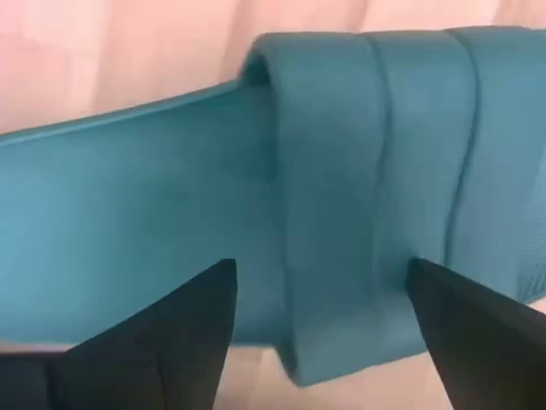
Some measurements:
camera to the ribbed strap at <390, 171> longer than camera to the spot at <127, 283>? no
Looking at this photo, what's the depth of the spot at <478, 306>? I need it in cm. It's 7.2cm away.
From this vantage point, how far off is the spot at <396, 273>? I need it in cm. 11.2cm.
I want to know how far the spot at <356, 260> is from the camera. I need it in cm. The camera is 11.0cm from the spot at <356, 260>.
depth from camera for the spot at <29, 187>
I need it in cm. That's 12.5cm.
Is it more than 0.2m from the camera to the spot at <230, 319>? no
